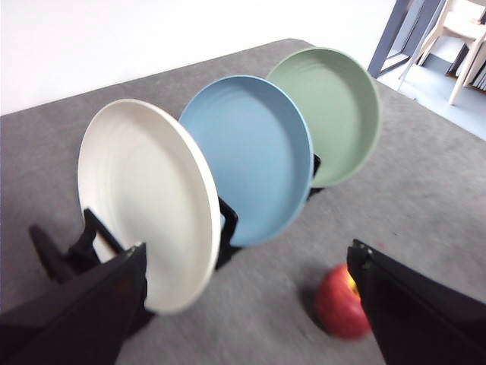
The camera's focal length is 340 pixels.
**Question:** Are my fingertips within 100 millimeters of the apple @ (x=340, y=304)?
A: Yes
B: No
**Answer:** B: No

**Question:** How far is it from the fingertips to the rack @ (x=52, y=251)?
A: 270 millimeters
B: 401 millimeters
C: 122 millimeters
D: 181 millimeters
**Answer:** A: 270 millimeters

